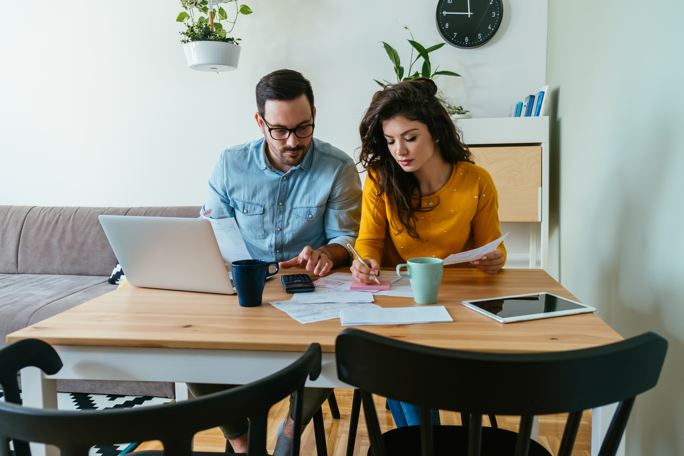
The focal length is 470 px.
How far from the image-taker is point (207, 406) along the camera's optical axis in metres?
0.50

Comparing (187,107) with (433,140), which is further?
(187,107)

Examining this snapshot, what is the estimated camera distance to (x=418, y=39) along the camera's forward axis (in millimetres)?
2836

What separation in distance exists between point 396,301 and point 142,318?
543mm

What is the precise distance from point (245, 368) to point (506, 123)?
215 centimetres

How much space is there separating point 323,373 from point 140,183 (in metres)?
2.70

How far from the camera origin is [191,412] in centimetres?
50

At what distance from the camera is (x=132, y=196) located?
10.3ft

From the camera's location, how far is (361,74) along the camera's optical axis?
290cm

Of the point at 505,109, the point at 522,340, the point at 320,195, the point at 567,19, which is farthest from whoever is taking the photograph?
the point at 505,109

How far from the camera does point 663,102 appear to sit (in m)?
1.25

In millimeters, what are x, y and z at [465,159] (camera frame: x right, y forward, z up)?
(422, 1598, 232)

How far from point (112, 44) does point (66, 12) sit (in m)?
0.36

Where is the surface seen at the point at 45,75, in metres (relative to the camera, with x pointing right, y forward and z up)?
(-1.94, 3.07, 1.00)

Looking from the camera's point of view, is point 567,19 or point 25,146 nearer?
point 567,19

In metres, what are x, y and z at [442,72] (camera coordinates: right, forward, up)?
(0.55, 2.56, 0.85)

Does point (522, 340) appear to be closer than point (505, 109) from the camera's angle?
Yes

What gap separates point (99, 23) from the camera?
9.87 feet

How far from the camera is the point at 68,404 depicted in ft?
6.46

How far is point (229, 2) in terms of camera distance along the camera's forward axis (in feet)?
9.37

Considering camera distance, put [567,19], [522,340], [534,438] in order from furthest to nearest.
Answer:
[567,19]
[534,438]
[522,340]

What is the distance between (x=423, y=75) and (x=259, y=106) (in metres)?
1.30

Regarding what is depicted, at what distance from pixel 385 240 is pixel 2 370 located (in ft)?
3.84
